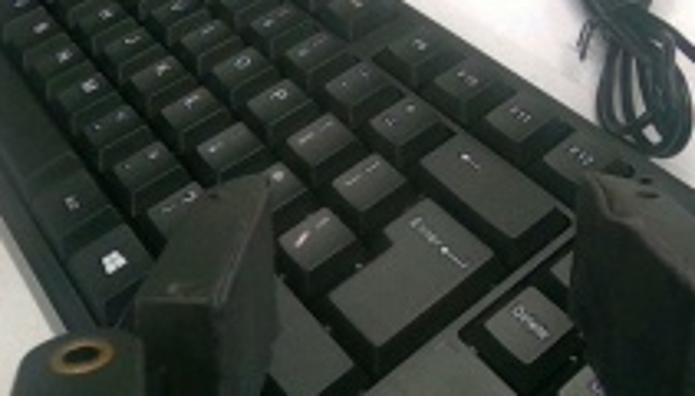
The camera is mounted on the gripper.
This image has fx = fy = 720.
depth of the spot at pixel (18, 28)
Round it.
23 centimetres

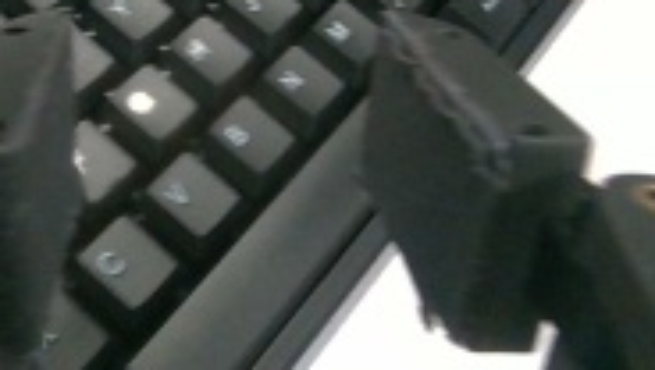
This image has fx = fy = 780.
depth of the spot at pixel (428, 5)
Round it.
19 centimetres

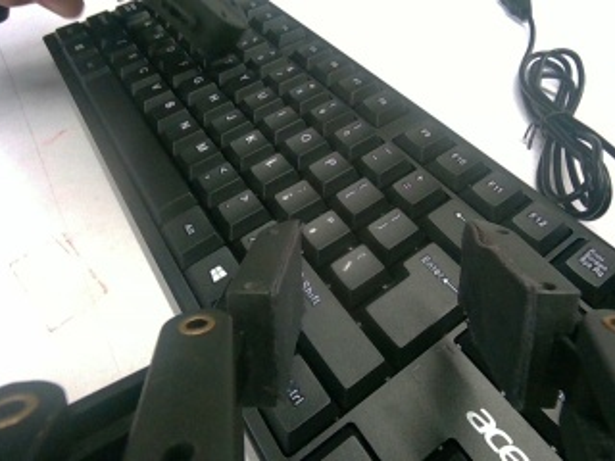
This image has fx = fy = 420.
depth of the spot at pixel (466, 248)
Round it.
9 centimetres

